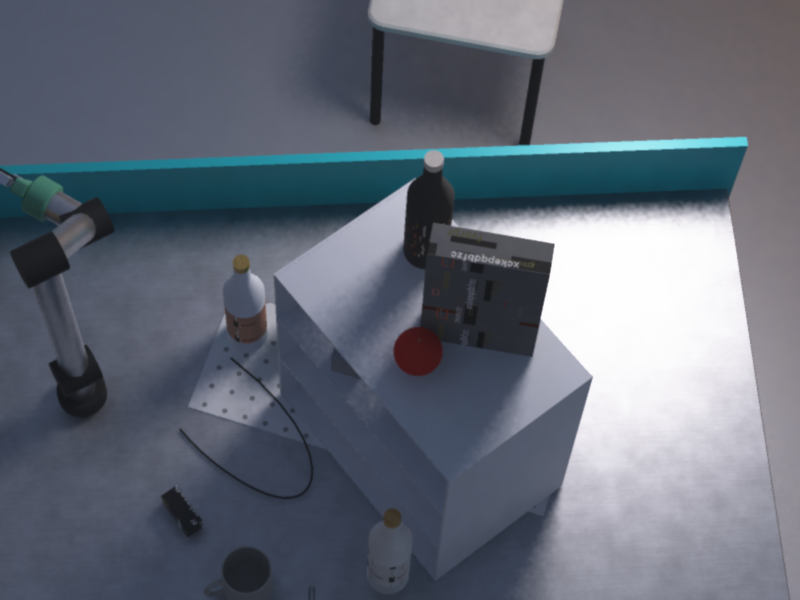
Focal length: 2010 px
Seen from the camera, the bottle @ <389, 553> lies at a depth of 3.44 m.
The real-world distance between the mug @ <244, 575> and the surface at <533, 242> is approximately 0.95 m.
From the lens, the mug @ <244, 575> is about 3.62 m away.
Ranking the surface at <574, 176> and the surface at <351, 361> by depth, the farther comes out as the surface at <574, 176>.
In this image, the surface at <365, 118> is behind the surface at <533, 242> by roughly 2.03 m.
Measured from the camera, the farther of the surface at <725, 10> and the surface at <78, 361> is the surface at <725, 10>.
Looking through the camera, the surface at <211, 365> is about 3.81 m away.
